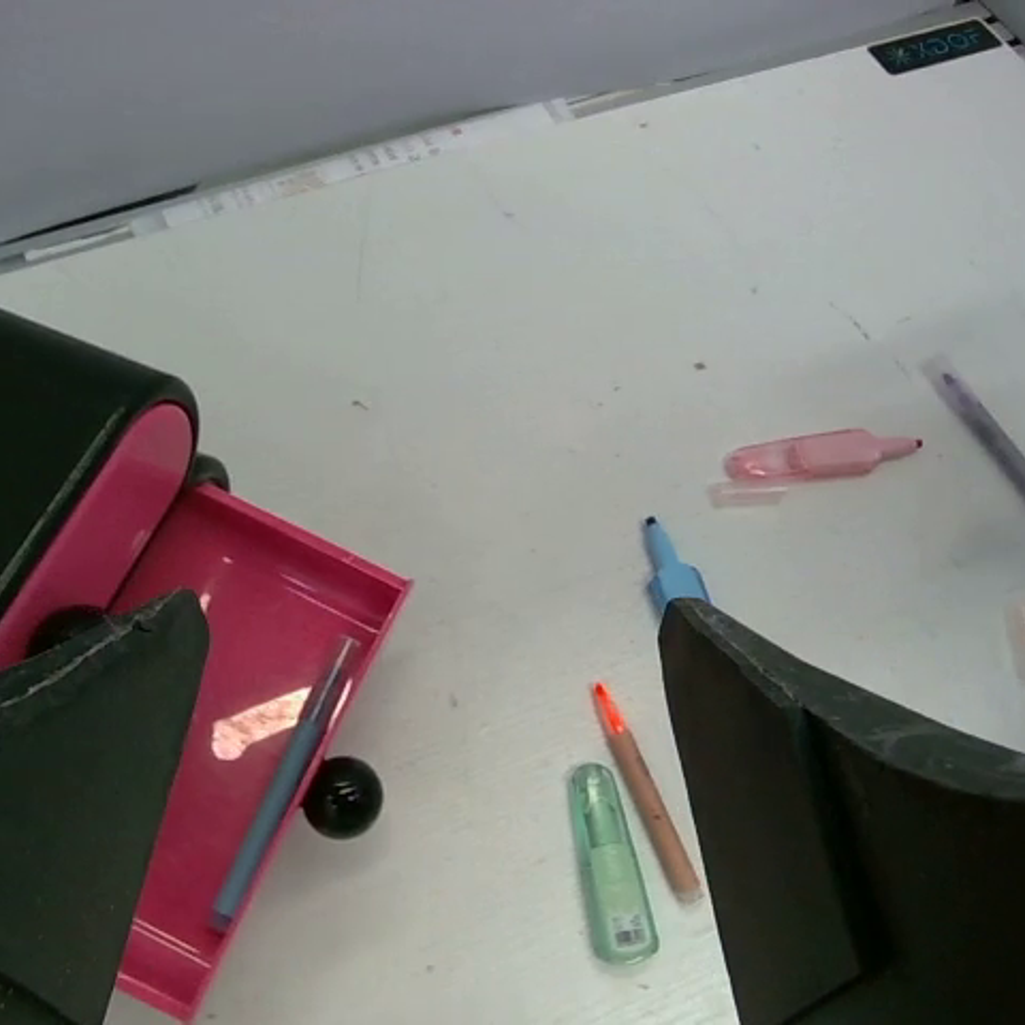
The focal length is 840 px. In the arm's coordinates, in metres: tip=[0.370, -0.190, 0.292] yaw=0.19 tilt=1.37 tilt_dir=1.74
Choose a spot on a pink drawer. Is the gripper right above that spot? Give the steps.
Pink drawer: pixel (304, 560)
Going straight down, the gripper lands at: (413, 825)
Gap right in the picture ≈ -0.048 m
Gap up in the picture ≈ 0.093 m
Picture right, in the arm's axes = (cos(yaw), sin(yaw)) = (cos(0.19), sin(0.19)) = (0.982, 0.189)
Picture up, in the arm's axes = (-sin(yaw), cos(yaw)) = (-0.189, 0.982)
Move = gap right × picture right + gap up × picture up = -0.048 × (0.982, 0.189) + 0.093 × (-0.189, 0.982) = (-0.065, 0.082) m
New position = tip + move = (0.370, -0.190) + (-0.065, 0.082) = (0.305, -0.108) m
Length of the move = √((-0.065)² + 0.082²) = 0.105 m
Lined up (within 0.02 m)? 0.105 ≥ 0.02, so no
